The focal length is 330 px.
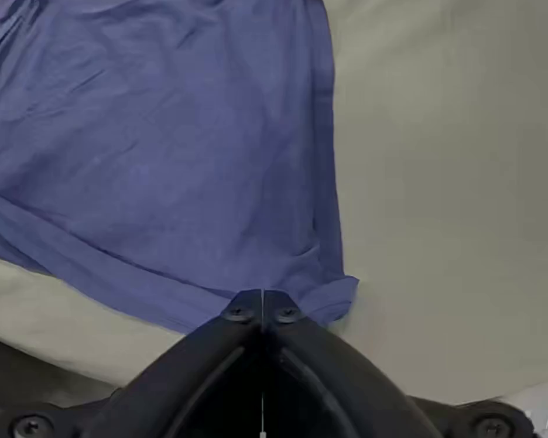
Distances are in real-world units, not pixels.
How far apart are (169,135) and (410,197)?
18.2 cm

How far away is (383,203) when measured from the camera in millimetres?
217

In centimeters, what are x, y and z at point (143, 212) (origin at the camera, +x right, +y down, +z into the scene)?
(-9.4, -0.2, 23.0)

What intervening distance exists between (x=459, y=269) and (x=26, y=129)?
38.6 centimetres

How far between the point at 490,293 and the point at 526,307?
3.4 cm

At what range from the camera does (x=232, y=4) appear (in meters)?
0.274

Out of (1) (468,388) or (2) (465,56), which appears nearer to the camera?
(1) (468,388)

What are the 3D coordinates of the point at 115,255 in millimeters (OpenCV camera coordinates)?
(-114, 31, 226)

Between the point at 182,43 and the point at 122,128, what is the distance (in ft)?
0.324

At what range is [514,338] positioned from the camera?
7.31 inches

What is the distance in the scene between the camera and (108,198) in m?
0.234

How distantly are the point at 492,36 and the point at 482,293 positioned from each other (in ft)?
0.766

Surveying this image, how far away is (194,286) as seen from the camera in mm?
218

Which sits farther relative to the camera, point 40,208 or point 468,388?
point 40,208

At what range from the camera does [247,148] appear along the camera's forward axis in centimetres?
23.2

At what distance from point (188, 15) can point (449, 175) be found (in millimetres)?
276

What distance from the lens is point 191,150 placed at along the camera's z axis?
236mm

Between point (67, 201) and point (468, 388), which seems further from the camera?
point (67, 201)

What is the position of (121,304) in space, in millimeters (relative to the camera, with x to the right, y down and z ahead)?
(-105, 64, 217)

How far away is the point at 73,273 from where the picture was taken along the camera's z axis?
0.223 metres

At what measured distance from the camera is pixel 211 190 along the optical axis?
228 millimetres
